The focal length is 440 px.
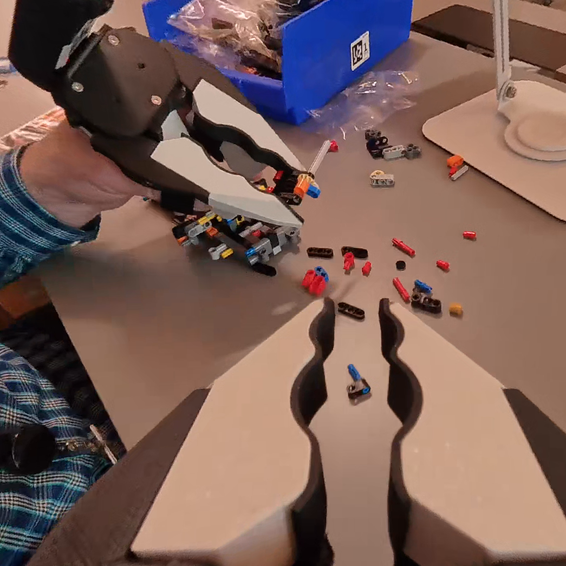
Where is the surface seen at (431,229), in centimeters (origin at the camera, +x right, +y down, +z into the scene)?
(13.3, -4.4, 37.5)

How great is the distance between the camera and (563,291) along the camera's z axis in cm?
29.6

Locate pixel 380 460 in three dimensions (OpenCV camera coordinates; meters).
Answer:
(0.060, 0.108, 0.244)

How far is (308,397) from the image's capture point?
0.322ft

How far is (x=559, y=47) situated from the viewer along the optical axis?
55.8 cm

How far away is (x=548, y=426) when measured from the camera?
0.074 m

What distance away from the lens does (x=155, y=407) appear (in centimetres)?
31.1

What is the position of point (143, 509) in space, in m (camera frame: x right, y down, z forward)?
(-0.021, 0.036, 0.069)

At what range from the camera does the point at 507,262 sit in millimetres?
328

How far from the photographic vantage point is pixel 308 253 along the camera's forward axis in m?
0.382

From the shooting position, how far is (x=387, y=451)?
24.6cm

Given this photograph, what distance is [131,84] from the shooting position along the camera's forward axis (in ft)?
1.024

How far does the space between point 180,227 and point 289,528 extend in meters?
0.371

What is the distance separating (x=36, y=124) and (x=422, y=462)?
727mm
